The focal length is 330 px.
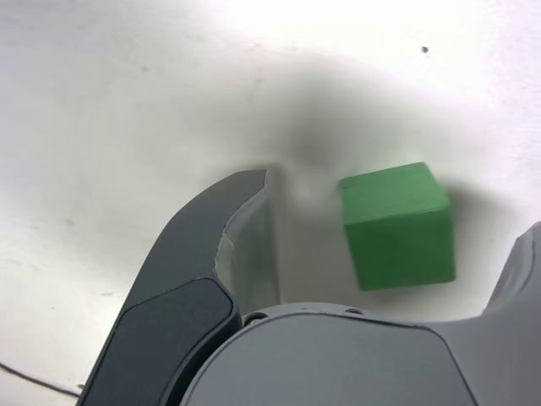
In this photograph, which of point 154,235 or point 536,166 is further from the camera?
point 154,235

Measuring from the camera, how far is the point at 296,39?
135mm

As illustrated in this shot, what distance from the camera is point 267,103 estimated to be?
0.151 metres

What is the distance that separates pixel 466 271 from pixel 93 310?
0.856 feet

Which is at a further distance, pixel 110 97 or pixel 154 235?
pixel 154 235

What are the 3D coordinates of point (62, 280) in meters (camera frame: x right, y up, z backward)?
(-0.152, -0.057, -0.242)

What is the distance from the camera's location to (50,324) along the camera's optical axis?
0.276 metres

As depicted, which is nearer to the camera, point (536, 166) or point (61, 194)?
point (536, 166)

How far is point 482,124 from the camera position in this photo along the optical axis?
14.1 centimetres

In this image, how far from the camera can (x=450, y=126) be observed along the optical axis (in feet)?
0.471

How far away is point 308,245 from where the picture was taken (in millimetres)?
189

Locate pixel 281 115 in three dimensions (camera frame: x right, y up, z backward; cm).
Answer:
(0.6, 4.1, -15.3)

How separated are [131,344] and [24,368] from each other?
0.362m

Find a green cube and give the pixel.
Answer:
[397, 225]

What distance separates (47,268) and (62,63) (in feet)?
0.504

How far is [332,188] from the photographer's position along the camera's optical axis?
6.61 inches

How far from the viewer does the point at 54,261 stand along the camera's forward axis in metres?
0.232

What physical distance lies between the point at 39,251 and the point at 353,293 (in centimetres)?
21.6
